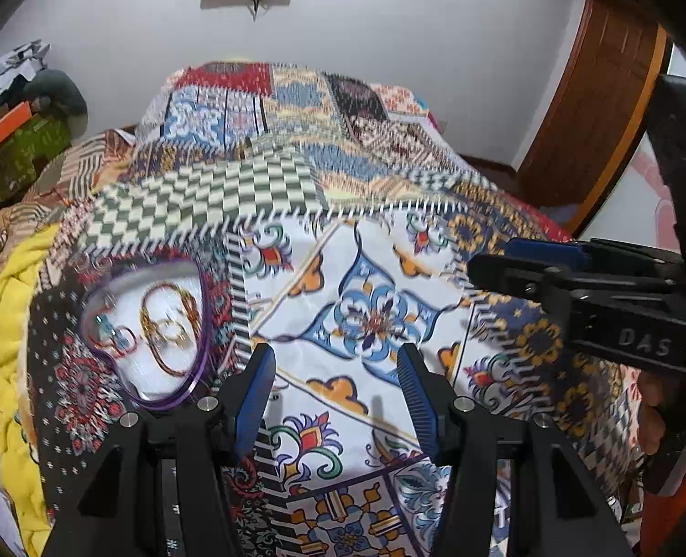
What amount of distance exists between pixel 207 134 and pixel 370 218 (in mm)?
392

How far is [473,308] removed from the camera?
23.2 centimetres

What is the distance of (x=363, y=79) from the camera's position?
48.20 inches

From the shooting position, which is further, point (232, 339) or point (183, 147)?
point (183, 147)

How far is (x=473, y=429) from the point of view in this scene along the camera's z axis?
0.064m

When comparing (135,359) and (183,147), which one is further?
(183,147)

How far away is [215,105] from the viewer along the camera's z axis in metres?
0.458

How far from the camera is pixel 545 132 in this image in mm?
1437

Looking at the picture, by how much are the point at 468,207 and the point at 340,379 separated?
0.238 m

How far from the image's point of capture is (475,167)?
1.858 meters

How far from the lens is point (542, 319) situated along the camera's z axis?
7.55 inches

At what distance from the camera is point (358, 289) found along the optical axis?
21.8 cm

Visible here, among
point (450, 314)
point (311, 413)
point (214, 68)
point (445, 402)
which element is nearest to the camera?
point (445, 402)

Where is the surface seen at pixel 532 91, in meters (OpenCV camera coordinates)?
(1.395, -1.363, 1.345)

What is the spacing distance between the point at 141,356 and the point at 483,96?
6.726 ft

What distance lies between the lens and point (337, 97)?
1.914ft

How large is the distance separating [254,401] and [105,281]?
18.8cm

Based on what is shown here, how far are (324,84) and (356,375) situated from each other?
69.6 centimetres

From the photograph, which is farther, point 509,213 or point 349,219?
point 509,213

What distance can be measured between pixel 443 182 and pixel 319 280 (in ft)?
0.890

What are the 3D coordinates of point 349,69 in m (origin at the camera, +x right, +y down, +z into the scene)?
(0.039, -1.087, 1.162)

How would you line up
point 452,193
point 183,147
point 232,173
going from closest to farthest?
1. point 232,173
2. point 452,193
3. point 183,147

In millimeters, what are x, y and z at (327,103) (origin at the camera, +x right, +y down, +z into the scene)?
(-33, -411, 566)
